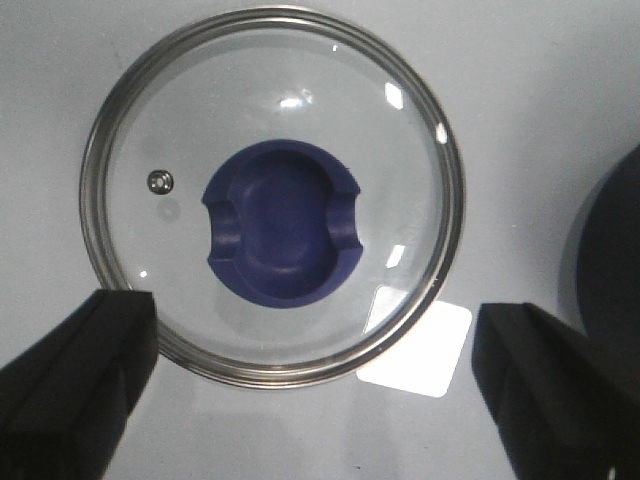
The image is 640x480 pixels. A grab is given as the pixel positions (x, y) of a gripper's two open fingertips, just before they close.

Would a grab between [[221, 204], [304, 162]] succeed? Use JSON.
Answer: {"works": false, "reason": "too_narrow"}

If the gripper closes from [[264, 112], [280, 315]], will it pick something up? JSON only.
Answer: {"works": true}

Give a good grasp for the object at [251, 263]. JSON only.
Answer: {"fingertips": [[186, 241], [374, 190]]}

